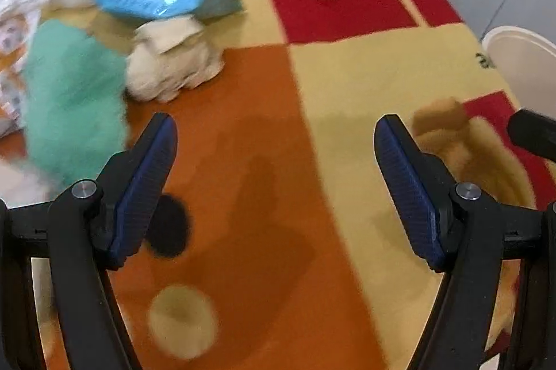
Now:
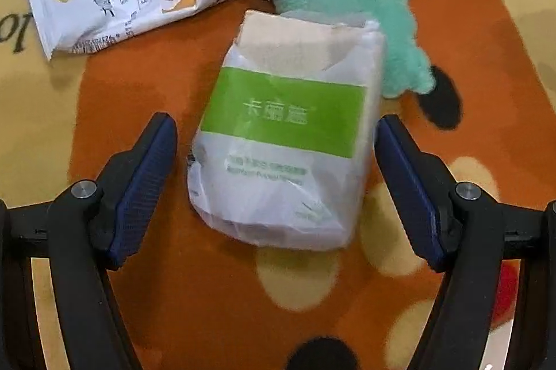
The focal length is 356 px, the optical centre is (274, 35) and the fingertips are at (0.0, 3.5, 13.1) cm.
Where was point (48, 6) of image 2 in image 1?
out of view
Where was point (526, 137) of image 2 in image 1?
[279, 269]
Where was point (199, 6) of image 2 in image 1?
out of view
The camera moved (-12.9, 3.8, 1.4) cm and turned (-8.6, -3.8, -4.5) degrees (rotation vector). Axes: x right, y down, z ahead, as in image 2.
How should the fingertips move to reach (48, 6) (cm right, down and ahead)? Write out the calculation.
Match in image 1: out of view, so can't triangulate
Depth ≈ 14.0 cm
Right of the camera ≈ -10.5 cm
Down from the camera ≈ -1.4 cm
Offset = (right, down, depth) − fingertips = (-10.5, -1.4, 14.0) − (0.0, 3.5, 13.1) = (-10.5, -4.9, 0.9) cm
If I closed now, would that point be between the fingertips? no
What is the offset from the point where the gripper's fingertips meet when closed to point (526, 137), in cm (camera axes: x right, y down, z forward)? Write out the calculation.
Match in image 1: (279, 269)
Lens distortion: too large to triangulate
Depth ≈ 14.7 cm
Right of the camera ≈ 13.3 cm
Down from the camera ≈ 5.3 cm
Offset = (right, down, depth) − fingertips = (13.3, 5.3, 14.7) − (0.0, 3.5, 13.1) = (13.3, 1.8, 1.6) cm
If I closed now, would that point be between the fingertips? no
